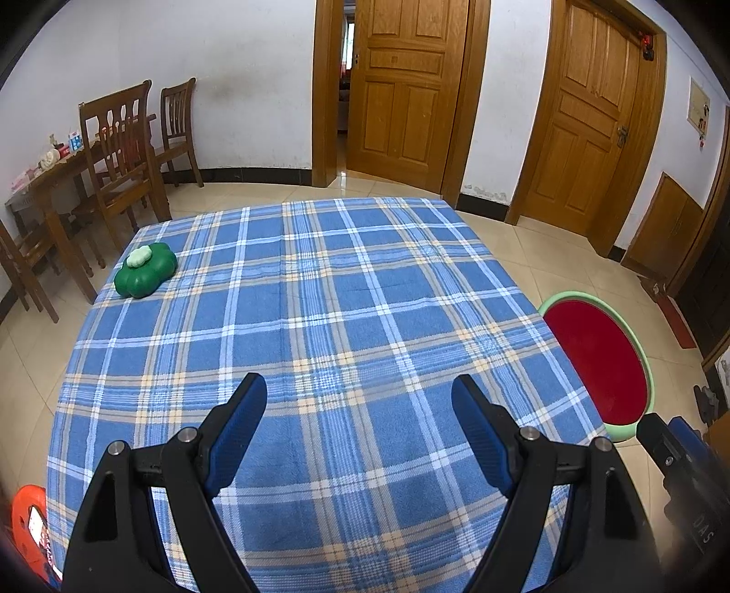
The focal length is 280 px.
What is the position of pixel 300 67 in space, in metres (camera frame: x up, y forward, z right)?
(1.421, 1.228, -0.374)

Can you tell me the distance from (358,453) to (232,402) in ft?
0.410

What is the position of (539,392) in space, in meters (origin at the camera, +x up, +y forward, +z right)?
(-0.083, 0.212, 0.163)

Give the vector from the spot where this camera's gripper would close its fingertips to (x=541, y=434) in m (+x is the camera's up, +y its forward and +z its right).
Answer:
(-0.006, -0.064, 0.056)

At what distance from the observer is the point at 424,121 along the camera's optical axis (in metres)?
1.564

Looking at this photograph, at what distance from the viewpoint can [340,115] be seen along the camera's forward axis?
6.262 ft

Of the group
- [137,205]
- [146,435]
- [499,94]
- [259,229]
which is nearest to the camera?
[146,435]

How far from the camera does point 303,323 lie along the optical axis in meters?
0.259

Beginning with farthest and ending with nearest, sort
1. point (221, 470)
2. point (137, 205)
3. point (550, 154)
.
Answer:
point (137, 205), point (550, 154), point (221, 470)

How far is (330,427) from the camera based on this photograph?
0.191 metres

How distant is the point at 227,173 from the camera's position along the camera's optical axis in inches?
72.01

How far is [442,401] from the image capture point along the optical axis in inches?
8.24

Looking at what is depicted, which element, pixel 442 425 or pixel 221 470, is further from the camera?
pixel 442 425

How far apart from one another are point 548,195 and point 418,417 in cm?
213.3

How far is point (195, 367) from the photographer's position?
0.215 metres

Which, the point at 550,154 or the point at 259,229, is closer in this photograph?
the point at 259,229

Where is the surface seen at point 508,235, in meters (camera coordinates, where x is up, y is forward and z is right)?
(0.411, 1.541, 0.907)

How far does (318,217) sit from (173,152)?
1857 mm

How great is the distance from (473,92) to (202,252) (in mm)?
1622

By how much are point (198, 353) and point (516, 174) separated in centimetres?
184.6

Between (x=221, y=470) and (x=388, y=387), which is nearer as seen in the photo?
(x=221, y=470)

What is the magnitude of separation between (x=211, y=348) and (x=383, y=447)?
0.173m

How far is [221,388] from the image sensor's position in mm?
205

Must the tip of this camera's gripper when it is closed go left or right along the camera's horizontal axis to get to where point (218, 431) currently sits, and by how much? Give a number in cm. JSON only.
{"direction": "left", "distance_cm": 4.3}

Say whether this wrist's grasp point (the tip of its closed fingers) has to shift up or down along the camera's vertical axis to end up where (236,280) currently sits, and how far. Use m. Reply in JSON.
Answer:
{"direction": "up", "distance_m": 0.059}

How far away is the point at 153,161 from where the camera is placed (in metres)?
1.052

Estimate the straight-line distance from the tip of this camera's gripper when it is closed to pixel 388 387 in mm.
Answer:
96
